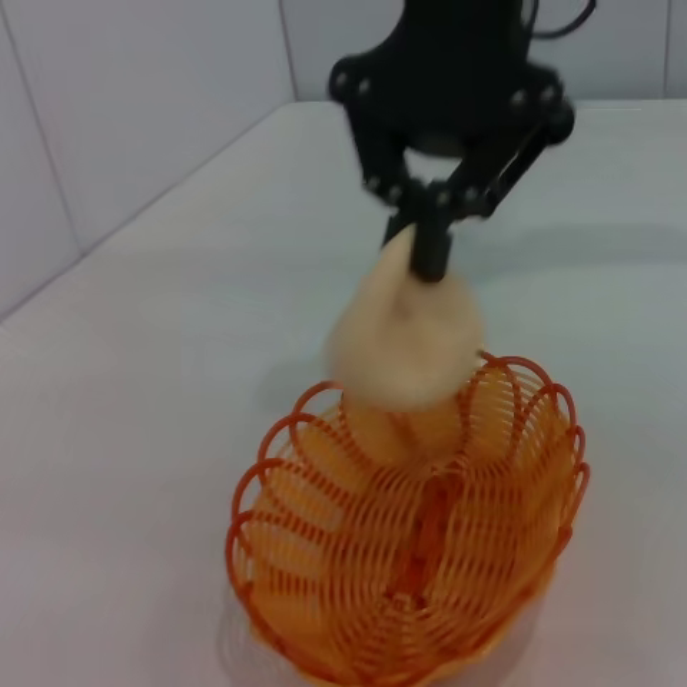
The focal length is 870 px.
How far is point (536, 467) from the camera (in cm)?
38.7
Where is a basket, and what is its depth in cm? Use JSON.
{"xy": [392, 540], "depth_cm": 36.7}
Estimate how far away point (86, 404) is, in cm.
47.9
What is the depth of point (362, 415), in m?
0.409
